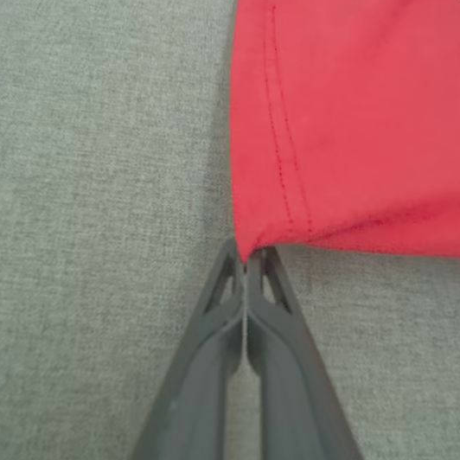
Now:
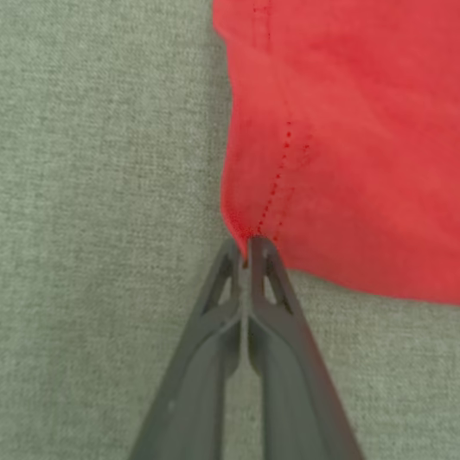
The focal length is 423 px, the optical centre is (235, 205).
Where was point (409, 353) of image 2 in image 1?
[423, 407]
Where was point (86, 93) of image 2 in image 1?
[115, 174]
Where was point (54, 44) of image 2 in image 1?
[86, 133]
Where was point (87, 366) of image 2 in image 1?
[114, 432]
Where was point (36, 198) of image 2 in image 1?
[67, 265]
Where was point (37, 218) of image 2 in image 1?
[67, 283]
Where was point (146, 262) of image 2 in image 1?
[172, 324]
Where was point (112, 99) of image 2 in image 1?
[139, 179]
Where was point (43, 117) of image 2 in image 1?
[75, 193]
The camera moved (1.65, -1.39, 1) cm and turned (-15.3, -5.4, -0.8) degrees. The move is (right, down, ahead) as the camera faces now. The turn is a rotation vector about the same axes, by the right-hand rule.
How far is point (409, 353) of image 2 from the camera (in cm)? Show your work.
Same point in image 1: (423, 407)
Lens distortion: small
Without the rotation = (423, 407) rotated by (15.3, 5.4, 0.8) degrees = (452, 290)
Disparity in y = 290 - 353 = -63 px
Pixels from centre = 290 - 205 = 85 px
Depth = (focal length · move down - pixels from centre · move ahead) / disparity = (423 · (-1.39) - 85 · 1) / (-63) = (-587.97 - 85) / (-63) = -672.97 / (-63) = 10.7 cm
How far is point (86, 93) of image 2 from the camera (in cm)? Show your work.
Same point in image 1: (115, 174)
Lens distortion: small
Without the rotation = (115, 174) rotated by (15.3, 5.4, 0.8) degrees = (153, 56)
Disparity in x = 153 - 86 = 67 px
Pixels from centre = 153 - 235 = -82 px
Depth = (focal length · move right - pixels from centre · move ahead) / disparity = (423 · 1.65 - (-82) · 1) / 67 = (697.95 - (-82)) / 67 = 779.95 / 67 = 11.6 cm
